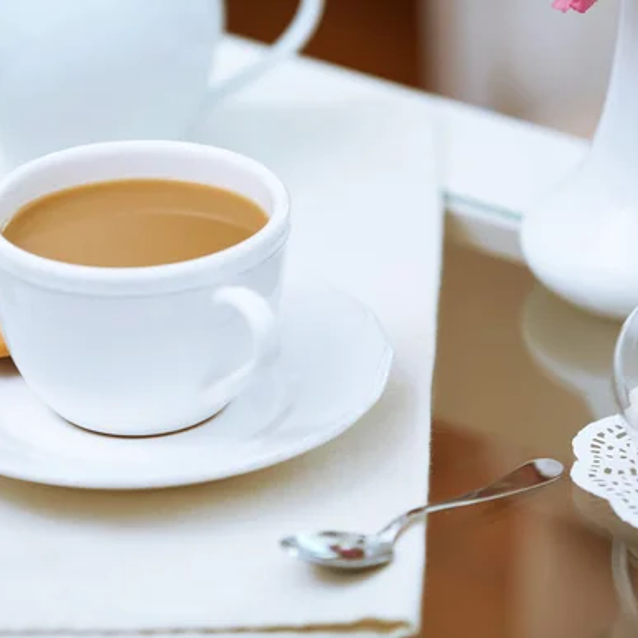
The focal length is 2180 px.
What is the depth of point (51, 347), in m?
0.614
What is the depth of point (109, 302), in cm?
59.8
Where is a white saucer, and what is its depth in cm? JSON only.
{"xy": [205, 452], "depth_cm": 62.0}
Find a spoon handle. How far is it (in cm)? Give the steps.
Position in the image: (480, 495)
Edges: (378, 533), (561, 465)
Size in pixels = √((561 - 378)² + (533 - 465)²) = 195 px
True size ≈ 5.7 cm
Distance from the camera = focal length × true size / size in pixels = 2180 × 5.7 / 195 = 63.7 cm
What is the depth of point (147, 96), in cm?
80.5
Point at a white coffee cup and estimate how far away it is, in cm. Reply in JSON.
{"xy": [139, 310], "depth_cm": 60.0}
